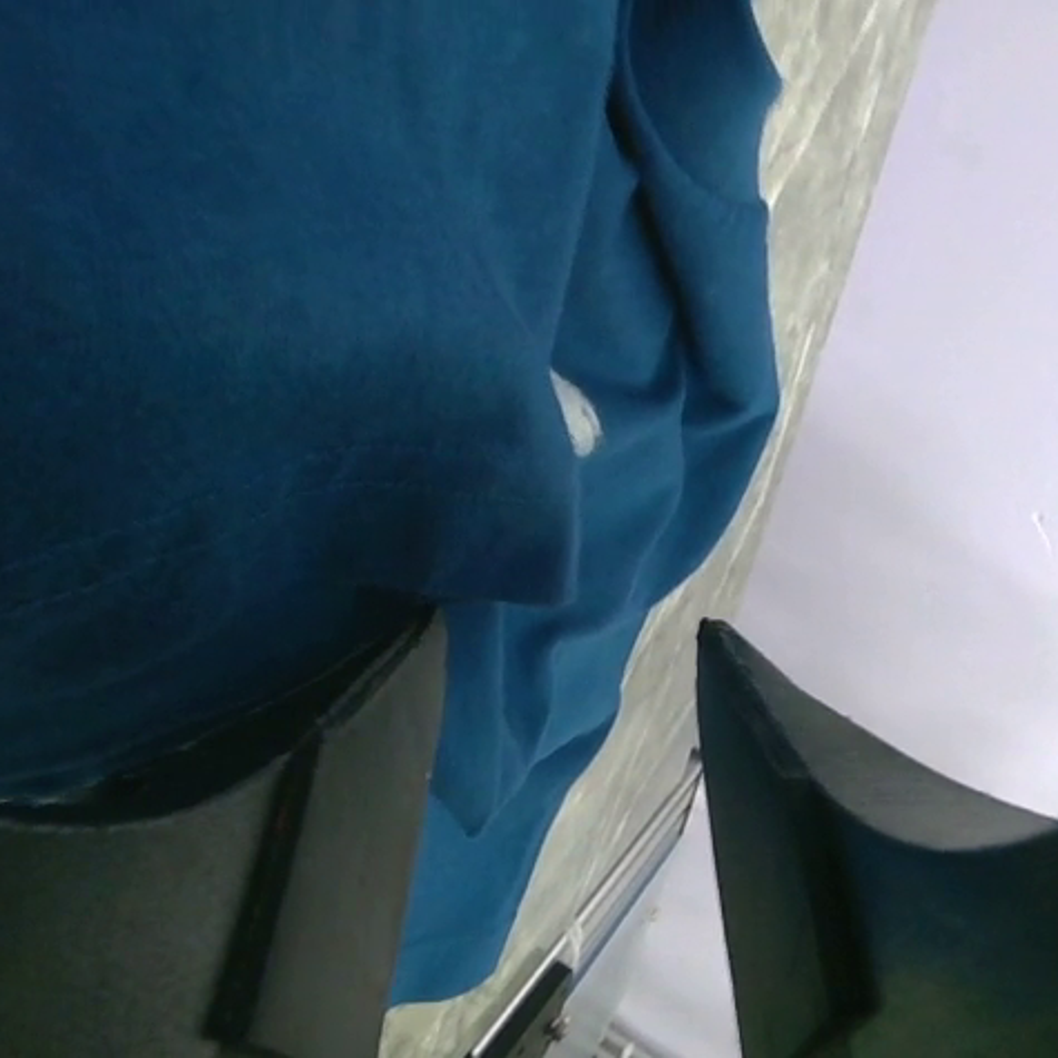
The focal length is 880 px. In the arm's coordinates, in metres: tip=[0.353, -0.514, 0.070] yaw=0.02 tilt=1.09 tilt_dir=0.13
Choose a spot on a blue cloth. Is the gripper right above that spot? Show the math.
Blue cloth: pixel (252, 257)
Spot straight below the gripper: (482, 595)
Gap right in the picture ≈ -0.031 m
Gap up in the picture ≈ 0.081 m
Picture right, in the arm's axes = (cos(yaw), sin(yaw)) = (cos(0.02), sin(0.02)) = (1.000, 0.020)
Picture up, in the arm's axes = (-sin(yaw), cos(yaw)) = (-0.020, 1.000)
Move = gap right × picture right + gap up × picture up = -0.031 × (1.000, 0.020) + 0.081 × (-0.020, 1.000) = (-0.033, 0.080) m
New position = tip + move = (0.353, -0.514) + (-0.033, 0.080) = (0.320, -0.434) m
Length of the move = √((-0.033)² + 0.080²) = 0.087 m
Lined up (within 0.02 m)? 0.087 ≥ 0.02, so no
